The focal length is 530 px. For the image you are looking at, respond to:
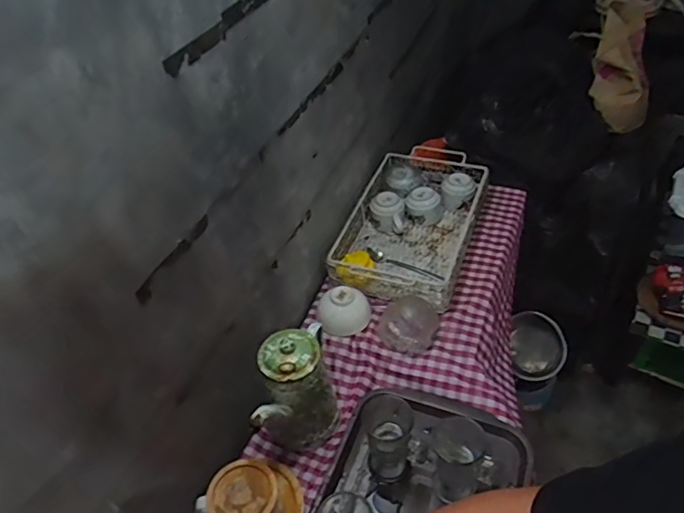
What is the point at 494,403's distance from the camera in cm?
92.9

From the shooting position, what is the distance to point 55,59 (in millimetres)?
444

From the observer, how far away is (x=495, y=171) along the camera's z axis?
1.303 m

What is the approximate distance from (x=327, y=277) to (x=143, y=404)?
20.86 inches

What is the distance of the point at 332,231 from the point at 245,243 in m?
0.367

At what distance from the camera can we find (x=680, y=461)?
170.1 centimetres

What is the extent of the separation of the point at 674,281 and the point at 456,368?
0.896 m

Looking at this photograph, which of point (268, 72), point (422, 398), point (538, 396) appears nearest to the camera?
point (268, 72)

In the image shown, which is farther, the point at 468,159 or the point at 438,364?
the point at 468,159

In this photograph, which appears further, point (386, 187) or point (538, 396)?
point (538, 396)

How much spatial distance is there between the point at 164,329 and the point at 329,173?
54.7cm

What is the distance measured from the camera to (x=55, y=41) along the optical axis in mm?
441

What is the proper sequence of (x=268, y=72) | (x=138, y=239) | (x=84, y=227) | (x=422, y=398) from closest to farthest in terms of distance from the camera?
(x=84, y=227) < (x=138, y=239) < (x=268, y=72) < (x=422, y=398)

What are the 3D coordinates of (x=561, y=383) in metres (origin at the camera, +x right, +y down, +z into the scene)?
(0.721, 0.416, 1.713)

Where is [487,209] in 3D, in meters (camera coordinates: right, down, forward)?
(0.348, -0.112, 1.256)

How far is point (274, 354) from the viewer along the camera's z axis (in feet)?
2.649

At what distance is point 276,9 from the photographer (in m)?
0.753

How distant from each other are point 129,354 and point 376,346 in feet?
1.705

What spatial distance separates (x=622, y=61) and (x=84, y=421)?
1.537 m

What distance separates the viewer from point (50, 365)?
514 mm

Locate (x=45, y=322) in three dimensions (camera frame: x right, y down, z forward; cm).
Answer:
(-28.0, 6.2, 49.7)

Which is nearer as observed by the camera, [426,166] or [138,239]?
[138,239]

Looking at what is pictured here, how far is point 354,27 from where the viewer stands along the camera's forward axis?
1.027 m
